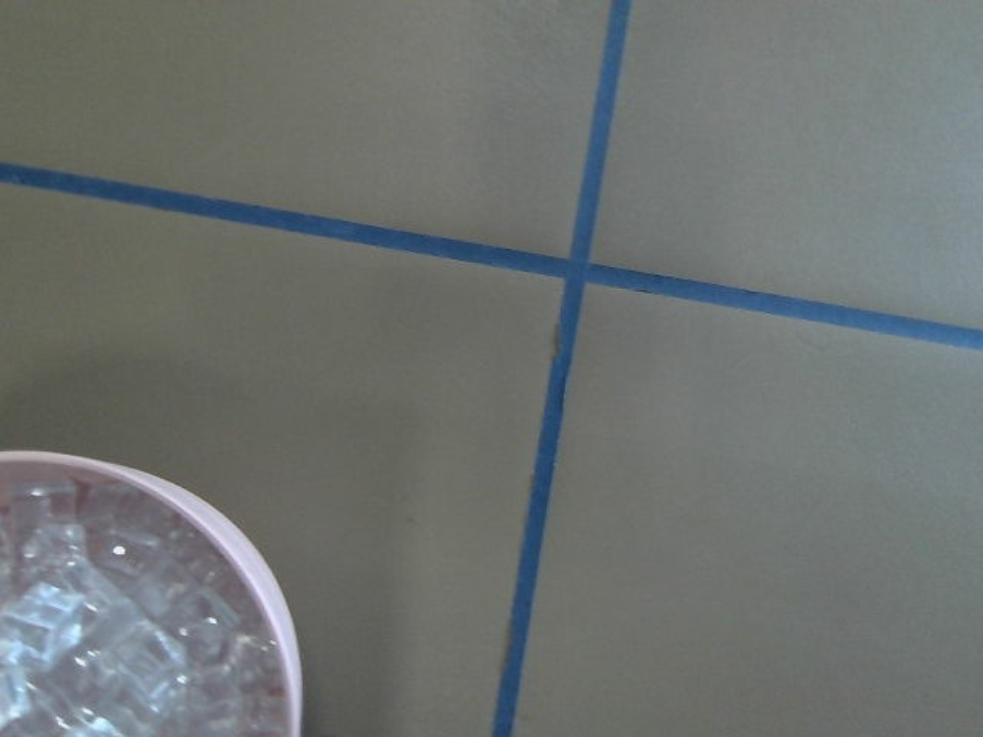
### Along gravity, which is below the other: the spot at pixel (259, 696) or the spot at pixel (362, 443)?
spot at pixel (362, 443)

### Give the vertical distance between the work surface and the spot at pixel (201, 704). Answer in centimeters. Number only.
5.6

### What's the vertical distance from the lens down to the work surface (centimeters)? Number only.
36.2

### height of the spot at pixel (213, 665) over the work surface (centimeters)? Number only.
5.6

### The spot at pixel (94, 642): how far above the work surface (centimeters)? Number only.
6.1

